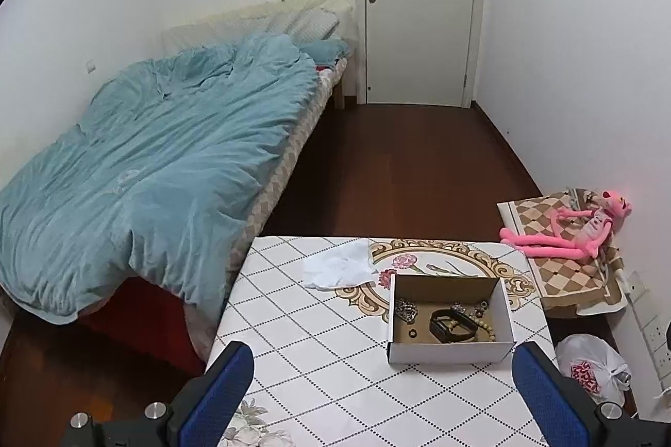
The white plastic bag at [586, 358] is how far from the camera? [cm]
75.1 centimetres
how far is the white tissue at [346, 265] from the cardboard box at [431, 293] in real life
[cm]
16.8 centimetres
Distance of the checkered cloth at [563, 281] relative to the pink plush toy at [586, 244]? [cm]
13.7 centimetres
